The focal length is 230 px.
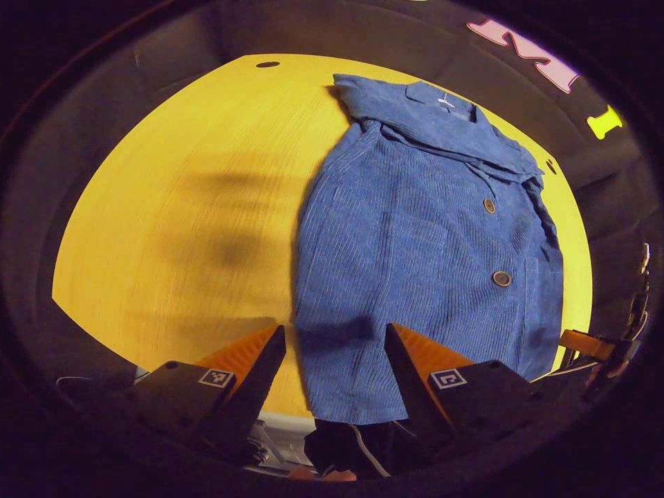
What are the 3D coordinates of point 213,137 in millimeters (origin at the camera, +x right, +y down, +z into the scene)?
(-144, -153, 208)

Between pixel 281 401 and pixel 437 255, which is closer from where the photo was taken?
pixel 281 401

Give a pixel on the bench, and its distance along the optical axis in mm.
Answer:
(182,207), 176 mm

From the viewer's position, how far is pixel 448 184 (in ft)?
0.692

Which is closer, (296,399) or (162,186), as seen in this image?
(296,399)

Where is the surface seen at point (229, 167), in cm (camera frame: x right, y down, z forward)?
(-10.5, -9.6, 19.5)

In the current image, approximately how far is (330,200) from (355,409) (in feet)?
0.661

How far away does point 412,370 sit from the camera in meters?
0.087

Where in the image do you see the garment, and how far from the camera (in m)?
(424,249), 0.181 m

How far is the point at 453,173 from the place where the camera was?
0.715 feet

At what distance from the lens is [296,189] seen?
195mm

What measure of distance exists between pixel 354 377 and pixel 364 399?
0.027 meters

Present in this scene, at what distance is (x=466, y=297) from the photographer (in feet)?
0.546

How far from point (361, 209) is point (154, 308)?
0.213 m

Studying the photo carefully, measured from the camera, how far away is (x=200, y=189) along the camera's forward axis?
7.24 inches

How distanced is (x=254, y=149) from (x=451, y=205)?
218 millimetres

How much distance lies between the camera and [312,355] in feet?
0.485

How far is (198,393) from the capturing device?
0.181 feet

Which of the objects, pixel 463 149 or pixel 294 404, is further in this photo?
pixel 463 149
